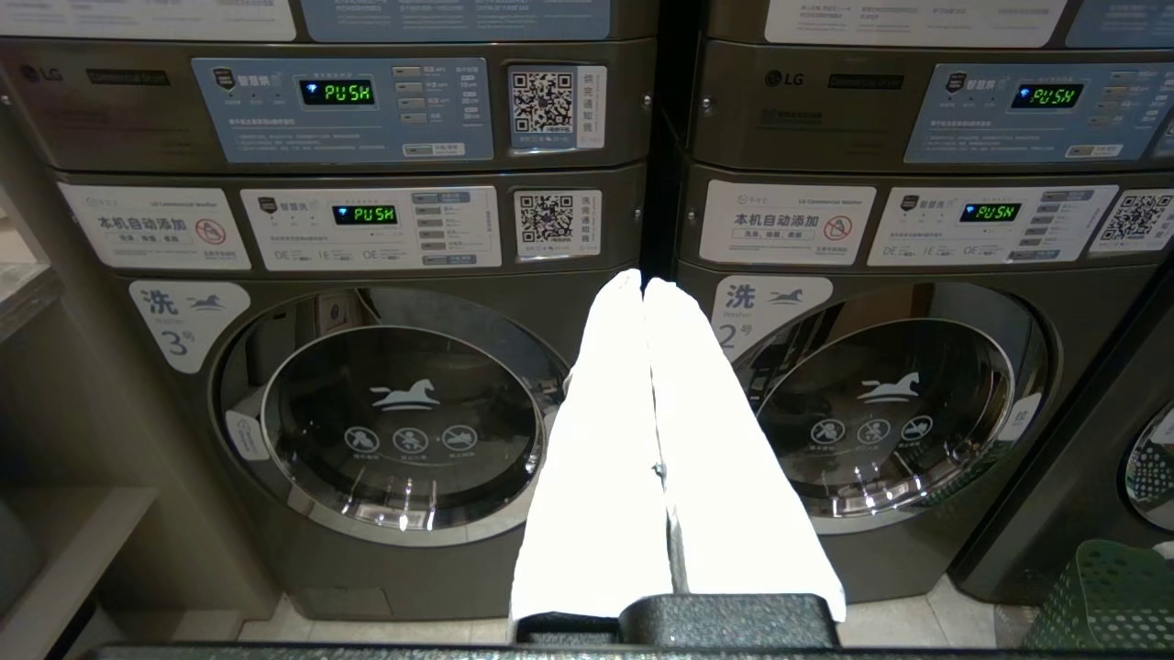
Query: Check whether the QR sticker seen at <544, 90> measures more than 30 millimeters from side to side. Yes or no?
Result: Yes.
